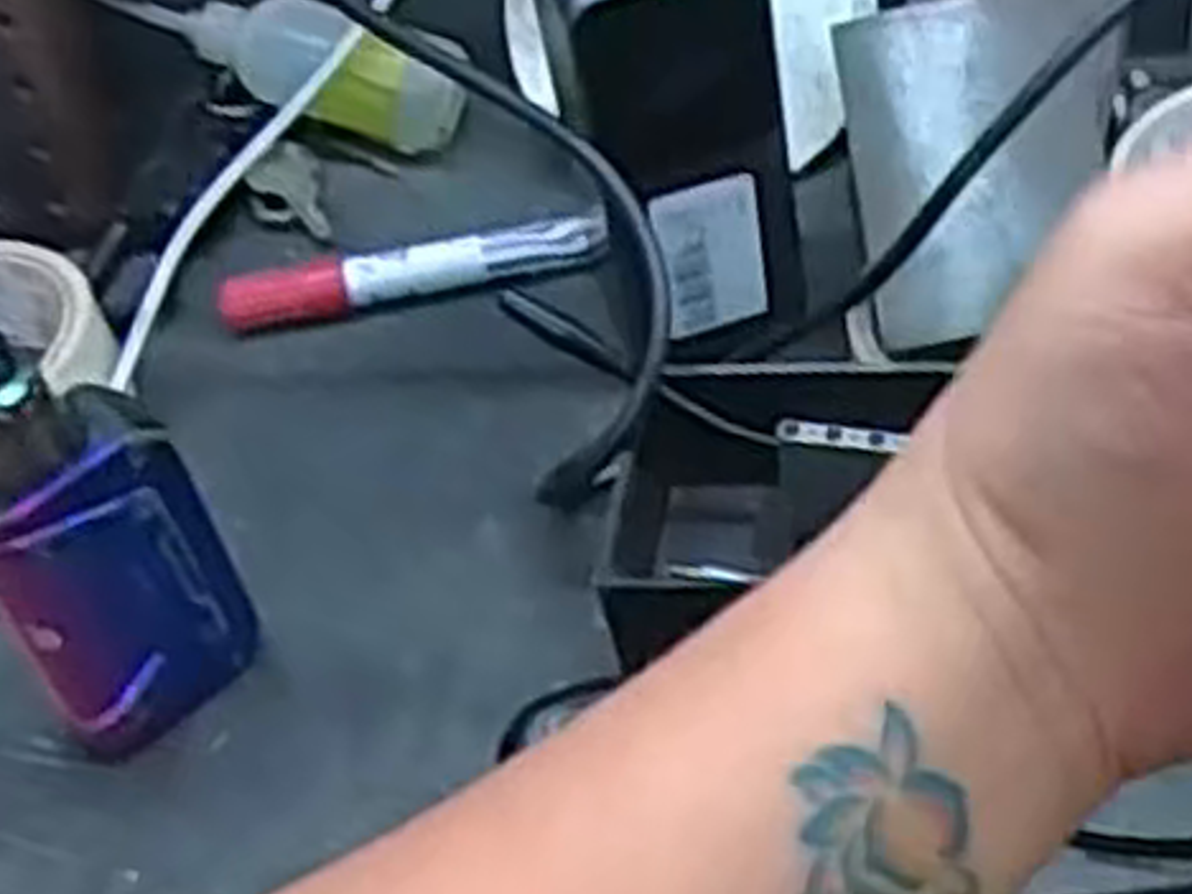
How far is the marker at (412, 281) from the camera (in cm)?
57.9
